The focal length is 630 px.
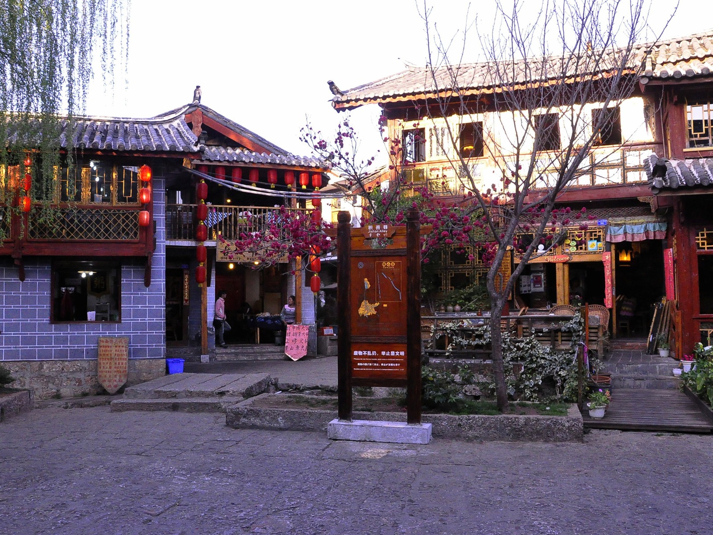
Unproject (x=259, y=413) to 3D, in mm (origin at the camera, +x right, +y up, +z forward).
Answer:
(-1248, -1874, 8094)

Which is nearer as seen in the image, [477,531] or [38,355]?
[477,531]

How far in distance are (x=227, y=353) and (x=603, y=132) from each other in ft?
36.6

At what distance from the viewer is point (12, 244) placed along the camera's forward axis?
498 inches

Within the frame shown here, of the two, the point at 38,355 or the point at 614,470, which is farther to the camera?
the point at 38,355

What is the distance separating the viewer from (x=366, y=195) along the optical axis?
10.1 m

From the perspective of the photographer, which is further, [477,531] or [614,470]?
[614,470]

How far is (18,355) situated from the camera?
13.1m

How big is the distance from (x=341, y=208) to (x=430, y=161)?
1129 cm

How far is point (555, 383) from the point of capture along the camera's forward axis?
9.20m

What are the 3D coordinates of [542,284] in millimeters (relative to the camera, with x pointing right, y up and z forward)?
(4589, -424, 15539)

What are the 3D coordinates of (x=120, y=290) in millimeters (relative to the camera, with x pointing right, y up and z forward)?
(-5128, -507, 13633)

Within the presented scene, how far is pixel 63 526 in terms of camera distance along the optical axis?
14.6 ft

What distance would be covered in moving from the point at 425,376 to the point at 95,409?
581cm

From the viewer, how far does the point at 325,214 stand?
2920cm

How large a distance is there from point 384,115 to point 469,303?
18.0 feet

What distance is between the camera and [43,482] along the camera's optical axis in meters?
5.58

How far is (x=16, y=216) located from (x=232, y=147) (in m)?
8.26

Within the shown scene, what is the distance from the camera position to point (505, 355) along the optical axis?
9.70 meters

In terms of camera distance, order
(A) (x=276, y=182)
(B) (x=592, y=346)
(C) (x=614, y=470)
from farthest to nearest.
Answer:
1. (A) (x=276, y=182)
2. (B) (x=592, y=346)
3. (C) (x=614, y=470)

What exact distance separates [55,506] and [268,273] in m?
16.7

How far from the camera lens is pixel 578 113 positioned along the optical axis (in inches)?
283

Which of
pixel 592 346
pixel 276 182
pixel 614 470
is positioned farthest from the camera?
pixel 276 182
